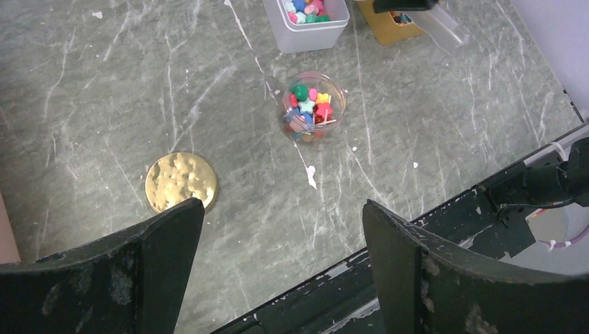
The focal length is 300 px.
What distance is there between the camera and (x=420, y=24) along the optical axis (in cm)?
32.7

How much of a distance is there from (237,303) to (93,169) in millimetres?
234

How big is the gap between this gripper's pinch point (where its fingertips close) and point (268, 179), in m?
0.26

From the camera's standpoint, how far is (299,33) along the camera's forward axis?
418 mm

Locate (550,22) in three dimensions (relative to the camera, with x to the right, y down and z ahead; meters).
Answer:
(0.554, -0.315, 0.640)

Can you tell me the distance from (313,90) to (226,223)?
0.21 meters

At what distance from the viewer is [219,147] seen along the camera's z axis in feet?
1.31

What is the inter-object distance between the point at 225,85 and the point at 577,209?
2.150 ft

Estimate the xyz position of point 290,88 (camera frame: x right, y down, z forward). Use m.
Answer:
(-0.004, -0.107, 0.399)

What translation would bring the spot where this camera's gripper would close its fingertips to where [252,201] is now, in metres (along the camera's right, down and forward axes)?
(-0.048, 0.025, 0.244)

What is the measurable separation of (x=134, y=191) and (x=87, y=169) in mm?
59

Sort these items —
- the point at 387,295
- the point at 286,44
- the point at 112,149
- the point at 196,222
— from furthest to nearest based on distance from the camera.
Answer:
the point at 286,44 > the point at 112,149 > the point at 196,222 > the point at 387,295

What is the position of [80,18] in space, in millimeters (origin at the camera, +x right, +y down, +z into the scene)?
(-280, -198, 390)

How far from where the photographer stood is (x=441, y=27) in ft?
1.05

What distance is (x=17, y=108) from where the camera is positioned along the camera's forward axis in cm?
34.6

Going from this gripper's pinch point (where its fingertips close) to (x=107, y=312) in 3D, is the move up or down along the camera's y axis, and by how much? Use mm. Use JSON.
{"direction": "down", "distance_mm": 18}

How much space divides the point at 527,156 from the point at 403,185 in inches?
10.96

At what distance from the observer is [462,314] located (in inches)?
2.46

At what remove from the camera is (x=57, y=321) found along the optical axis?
0.06 meters

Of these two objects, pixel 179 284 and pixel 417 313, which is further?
pixel 179 284

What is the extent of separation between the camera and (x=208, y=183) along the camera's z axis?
0.38 m

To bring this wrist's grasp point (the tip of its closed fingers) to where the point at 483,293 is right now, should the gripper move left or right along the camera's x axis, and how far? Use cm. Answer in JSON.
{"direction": "right", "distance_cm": 4.1}

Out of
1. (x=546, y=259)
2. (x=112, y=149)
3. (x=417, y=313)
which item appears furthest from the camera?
(x=546, y=259)

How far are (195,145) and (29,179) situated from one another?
0.18 meters

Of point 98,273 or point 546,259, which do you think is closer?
point 98,273

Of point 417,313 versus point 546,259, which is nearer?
point 417,313

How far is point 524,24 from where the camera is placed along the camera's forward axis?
640 mm
